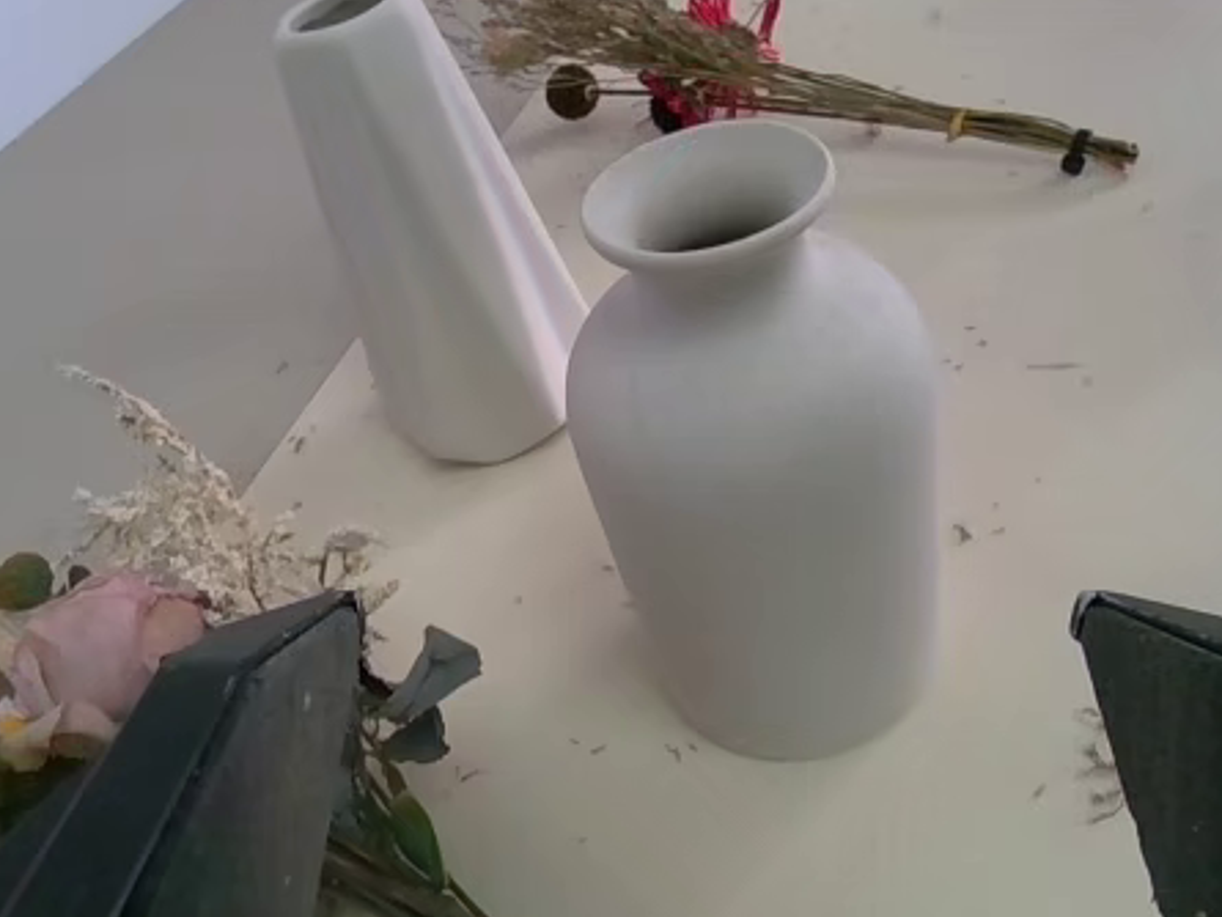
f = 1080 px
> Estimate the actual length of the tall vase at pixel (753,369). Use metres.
0.144 m.
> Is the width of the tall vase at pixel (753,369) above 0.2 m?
Nope.
